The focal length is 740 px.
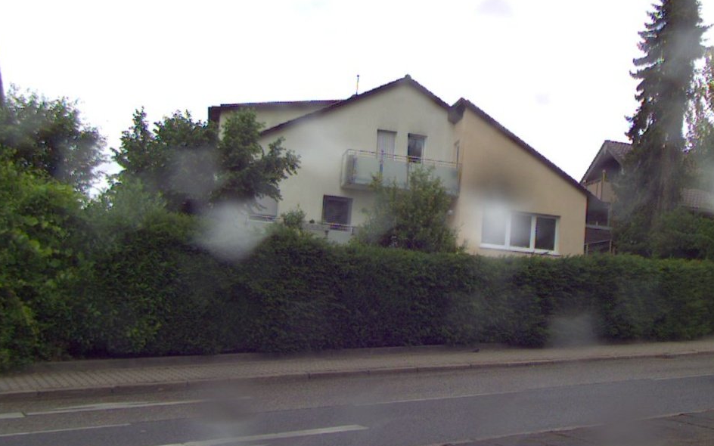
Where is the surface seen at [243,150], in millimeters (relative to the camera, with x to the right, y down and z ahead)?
(-3581, -2191, 23839)

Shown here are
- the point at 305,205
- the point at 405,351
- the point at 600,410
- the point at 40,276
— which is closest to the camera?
the point at 600,410

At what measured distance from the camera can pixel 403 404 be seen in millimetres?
16466

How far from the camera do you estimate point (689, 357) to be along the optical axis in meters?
15.3

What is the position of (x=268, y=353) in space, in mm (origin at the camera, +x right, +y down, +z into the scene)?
(-1765, 2512, 14845)

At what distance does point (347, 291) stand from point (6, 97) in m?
8.40

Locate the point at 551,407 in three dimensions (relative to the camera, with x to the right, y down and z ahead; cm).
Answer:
(241, 220, 906)

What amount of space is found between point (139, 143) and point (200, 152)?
7.59 feet

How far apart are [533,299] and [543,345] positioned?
1.22 metres

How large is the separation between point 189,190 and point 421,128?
34.5 feet

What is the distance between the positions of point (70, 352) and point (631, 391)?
950cm

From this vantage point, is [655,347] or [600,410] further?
[655,347]

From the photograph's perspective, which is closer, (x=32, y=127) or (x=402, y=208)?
(x=32, y=127)

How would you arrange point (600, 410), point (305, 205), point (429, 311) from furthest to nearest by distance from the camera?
point (305, 205) → point (429, 311) → point (600, 410)

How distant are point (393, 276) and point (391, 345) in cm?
145

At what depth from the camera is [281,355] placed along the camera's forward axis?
48.8 feet

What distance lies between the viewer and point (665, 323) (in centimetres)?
2082

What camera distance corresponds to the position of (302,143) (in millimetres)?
29196

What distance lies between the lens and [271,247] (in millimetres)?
15068

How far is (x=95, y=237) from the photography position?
43.8 ft

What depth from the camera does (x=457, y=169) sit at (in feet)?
94.4

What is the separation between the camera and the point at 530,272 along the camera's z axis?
721 inches

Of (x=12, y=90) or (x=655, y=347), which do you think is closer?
(x=12, y=90)
